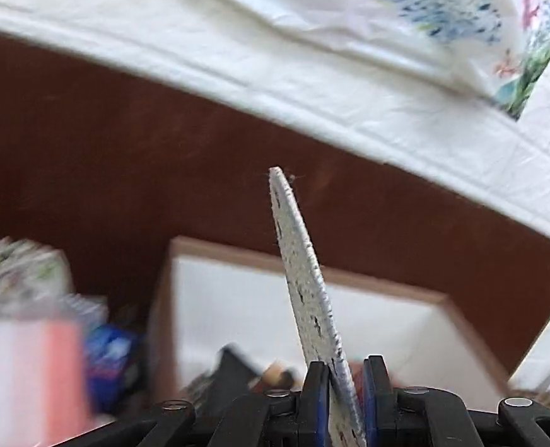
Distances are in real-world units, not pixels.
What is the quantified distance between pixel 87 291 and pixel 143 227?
0.270 feet

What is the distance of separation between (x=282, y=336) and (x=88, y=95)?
0.290m

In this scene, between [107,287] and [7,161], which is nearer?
[7,161]

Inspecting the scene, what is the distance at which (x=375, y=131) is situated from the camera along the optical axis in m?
0.435

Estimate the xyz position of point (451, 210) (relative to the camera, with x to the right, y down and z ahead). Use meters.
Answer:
(0.177, -0.015, 0.453)

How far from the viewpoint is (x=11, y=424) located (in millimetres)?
227

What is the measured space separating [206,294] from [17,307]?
17.5cm

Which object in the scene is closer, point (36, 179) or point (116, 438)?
point (116, 438)

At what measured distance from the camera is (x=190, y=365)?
1.399ft

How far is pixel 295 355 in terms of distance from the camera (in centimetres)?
47.7

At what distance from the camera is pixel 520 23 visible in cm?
33.5

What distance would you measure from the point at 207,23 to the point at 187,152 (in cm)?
10.7

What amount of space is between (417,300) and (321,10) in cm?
30.6

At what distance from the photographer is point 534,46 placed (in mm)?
383

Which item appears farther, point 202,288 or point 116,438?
point 202,288

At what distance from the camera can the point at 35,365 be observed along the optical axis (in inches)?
10.25

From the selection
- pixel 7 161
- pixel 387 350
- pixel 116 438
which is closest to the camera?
pixel 116 438

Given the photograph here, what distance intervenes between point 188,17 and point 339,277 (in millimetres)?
271

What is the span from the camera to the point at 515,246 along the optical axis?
0.496m

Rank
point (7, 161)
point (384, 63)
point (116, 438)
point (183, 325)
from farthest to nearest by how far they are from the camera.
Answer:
point (183, 325)
point (384, 63)
point (7, 161)
point (116, 438)

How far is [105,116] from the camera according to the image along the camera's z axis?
1.130 feet

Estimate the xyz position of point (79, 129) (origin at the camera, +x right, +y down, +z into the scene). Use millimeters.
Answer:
(-155, -75, 343)

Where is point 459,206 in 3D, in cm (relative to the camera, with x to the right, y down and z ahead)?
(18.6, -1.9, 45.3)
